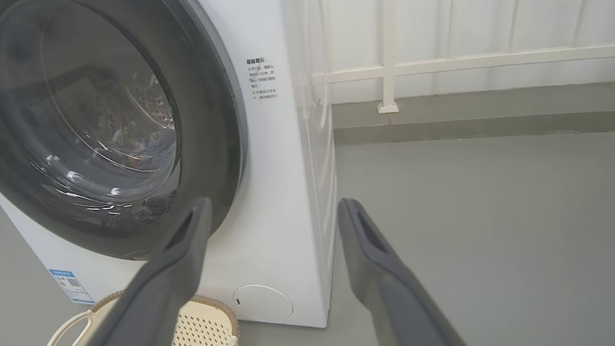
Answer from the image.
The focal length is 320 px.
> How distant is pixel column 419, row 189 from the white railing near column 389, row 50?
approximately 540 millimetres
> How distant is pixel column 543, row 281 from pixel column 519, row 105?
approximately 745 millimetres
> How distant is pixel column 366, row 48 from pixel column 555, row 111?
approximately 650 millimetres
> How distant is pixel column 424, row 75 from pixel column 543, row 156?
approximately 506 millimetres
